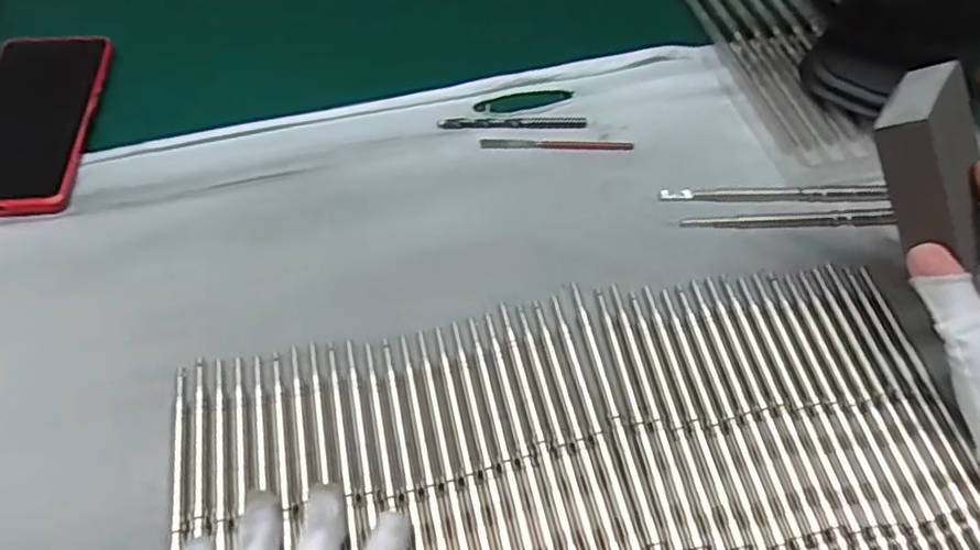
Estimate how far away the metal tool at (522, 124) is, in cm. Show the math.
Edge pixels: (437, 123), (588, 123)
True size across the view ≈ 10.9 cm
Size in pixels = 588 − 437 = 151 px
Focal length ≈ 700 px
Distance from the camera = focal length × true size / size in pixels = 700 × 10.9 / 151 = 50.5 cm
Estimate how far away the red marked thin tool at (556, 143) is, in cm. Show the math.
Edge pixels: (479, 143), (634, 146)
True size across the view ≈ 11.0 cm
Size in pixels = √((634 − 479)² + (146 − 143)²) = 155 px
Distance from the camera = focal length × true size / size in pixels = 700 × 11.0 / 155 = 49.7 cm
